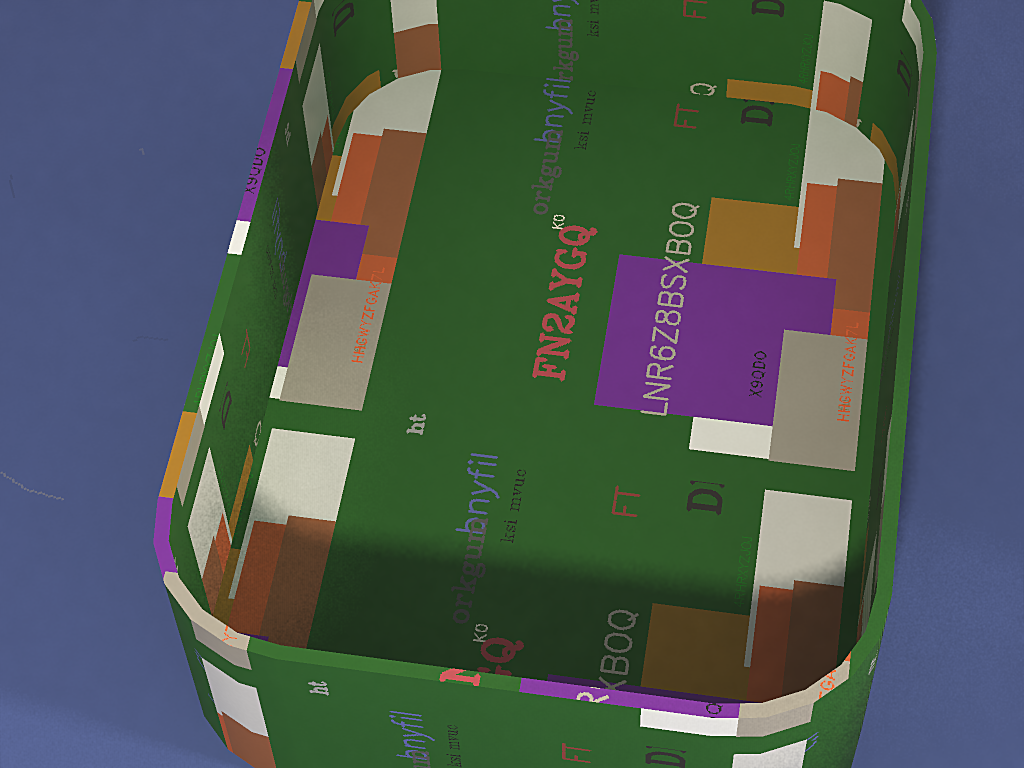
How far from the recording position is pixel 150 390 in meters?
0.513

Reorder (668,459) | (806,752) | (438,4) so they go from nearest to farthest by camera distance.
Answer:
(806,752), (668,459), (438,4)

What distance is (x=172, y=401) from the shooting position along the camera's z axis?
51.1 cm

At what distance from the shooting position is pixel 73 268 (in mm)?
532

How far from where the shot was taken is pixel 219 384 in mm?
460

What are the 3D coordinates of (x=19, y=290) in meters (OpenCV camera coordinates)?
(-0.109, -0.021, 0.529)

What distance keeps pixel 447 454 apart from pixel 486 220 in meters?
0.062

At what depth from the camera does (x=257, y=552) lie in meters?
0.486

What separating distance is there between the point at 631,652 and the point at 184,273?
137 millimetres

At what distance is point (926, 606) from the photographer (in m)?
0.479

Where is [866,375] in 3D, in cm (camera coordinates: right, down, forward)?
(7.6, -0.2, 50.7)

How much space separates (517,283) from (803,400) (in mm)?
68

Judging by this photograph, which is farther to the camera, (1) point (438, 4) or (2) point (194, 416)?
(1) point (438, 4)

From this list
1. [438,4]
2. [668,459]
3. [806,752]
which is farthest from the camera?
[438,4]

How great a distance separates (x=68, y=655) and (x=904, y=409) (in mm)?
173

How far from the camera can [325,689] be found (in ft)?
1.388

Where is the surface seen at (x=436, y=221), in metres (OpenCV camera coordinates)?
(-0.017, -0.036, 0.533)

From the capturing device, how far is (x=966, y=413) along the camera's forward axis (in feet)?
1.656

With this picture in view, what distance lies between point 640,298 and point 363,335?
0.200 feet

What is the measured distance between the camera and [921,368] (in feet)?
1.677

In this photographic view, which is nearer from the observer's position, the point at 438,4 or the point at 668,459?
the point at 668,459

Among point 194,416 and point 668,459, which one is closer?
point 194,416

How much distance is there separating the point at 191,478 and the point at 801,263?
6.00 inches
